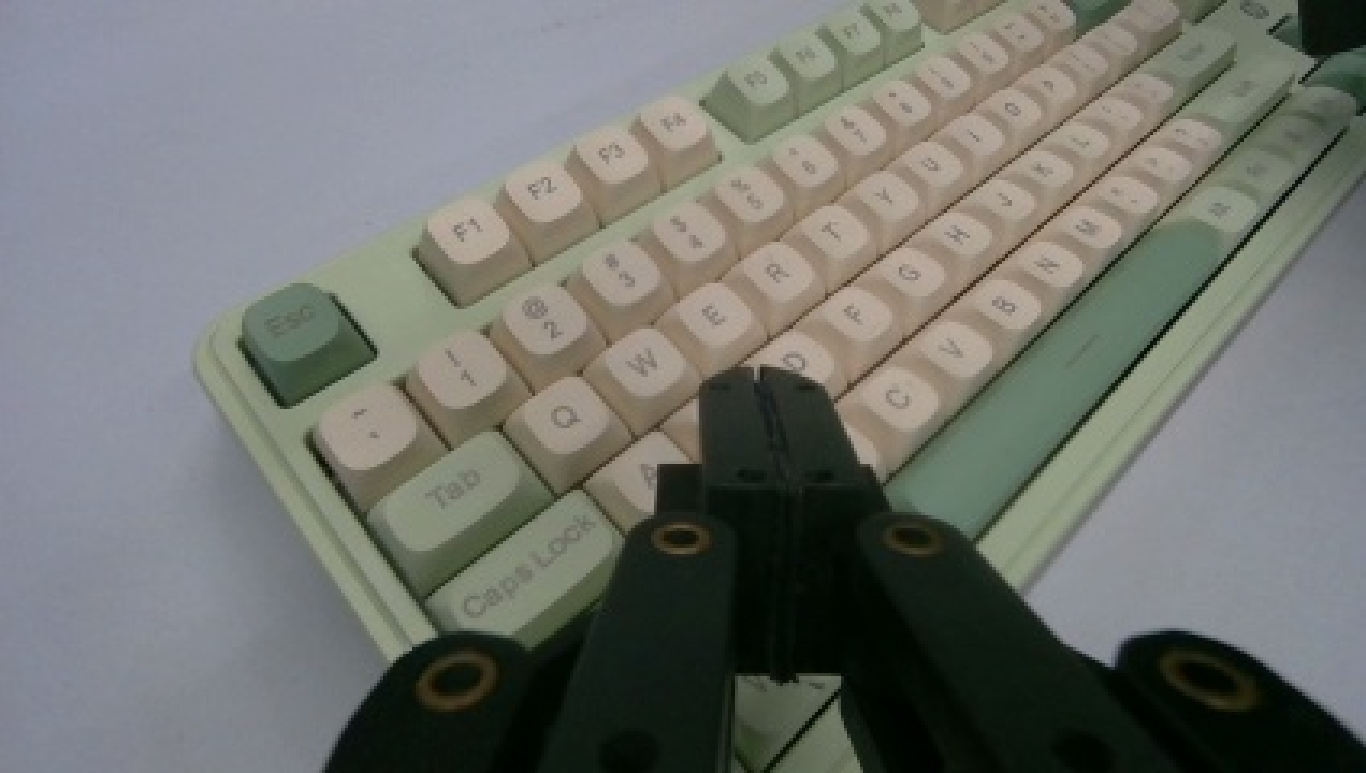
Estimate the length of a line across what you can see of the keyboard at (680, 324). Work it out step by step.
Actual size: about 25.6 cm
Edge pixels: (205, 381), (1296, 251)
Size in pixels = sqrt((1296 - 205)^2 + (381 - 251)^2) = 1099 px
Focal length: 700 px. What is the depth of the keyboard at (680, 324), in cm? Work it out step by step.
Depth = focal length * actual size / size in pixels = 700 * 25.6 / 1099 = 16.3 cm
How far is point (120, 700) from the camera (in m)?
0.13
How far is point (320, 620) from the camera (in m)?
0.14
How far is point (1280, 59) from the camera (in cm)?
21.6
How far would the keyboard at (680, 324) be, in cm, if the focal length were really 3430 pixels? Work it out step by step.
Depth = focal length * actual size / size in pixels = 3430 * 25.6 / 1099 = 79.9 cm
